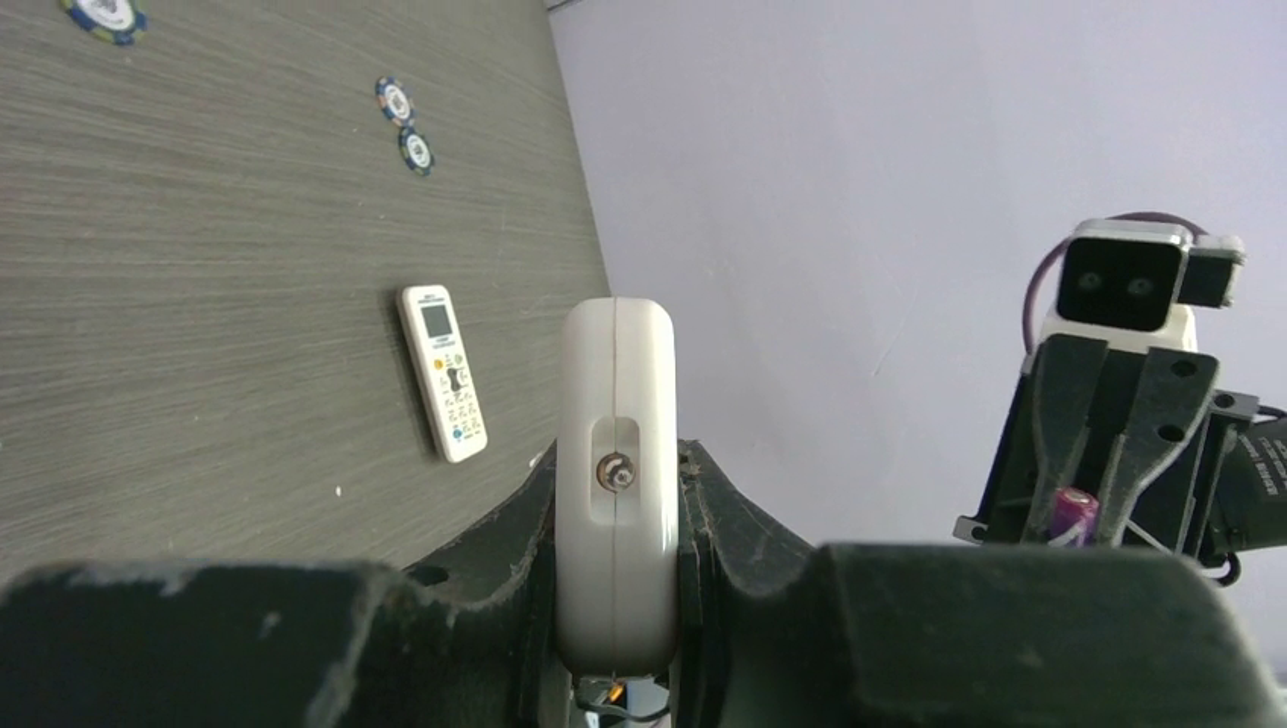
| the white remote at x=443, y=375 longest dimension | 129 mm |
| the small round disc at x=390, y=94 distance to camera | 522 mm |
| measured distance the small round disc at x=390, y=94 to the white remote at x=443, y=375 | 235 mm |
